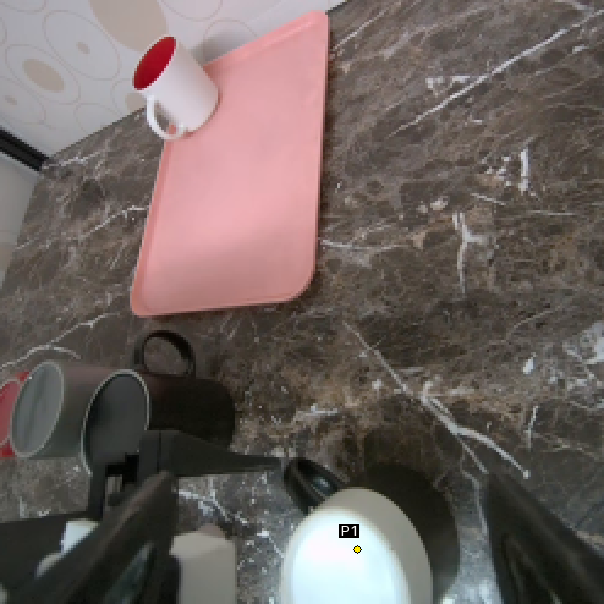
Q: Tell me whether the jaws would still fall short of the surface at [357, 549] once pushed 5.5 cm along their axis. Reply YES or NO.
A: NO
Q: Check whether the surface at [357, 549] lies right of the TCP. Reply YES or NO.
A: YES
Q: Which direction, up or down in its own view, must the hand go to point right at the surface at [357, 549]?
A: Down
